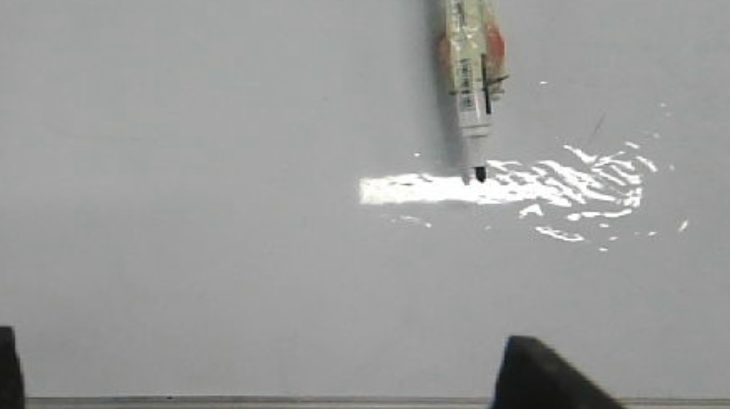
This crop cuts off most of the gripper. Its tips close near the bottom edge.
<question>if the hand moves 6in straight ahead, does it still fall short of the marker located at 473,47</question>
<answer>yes</answer>
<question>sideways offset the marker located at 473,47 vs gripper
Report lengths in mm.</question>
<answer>About 100mm right, I think.</answer>
